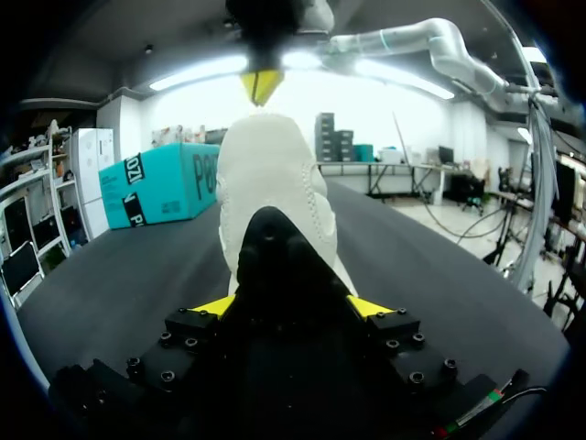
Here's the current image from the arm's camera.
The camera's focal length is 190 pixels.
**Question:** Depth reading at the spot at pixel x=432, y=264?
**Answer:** ~15.6 cm

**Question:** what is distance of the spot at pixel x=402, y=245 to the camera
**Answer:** ~20.1 cm

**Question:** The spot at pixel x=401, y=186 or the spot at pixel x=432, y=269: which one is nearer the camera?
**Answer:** The spot at pixel x=432, y=269

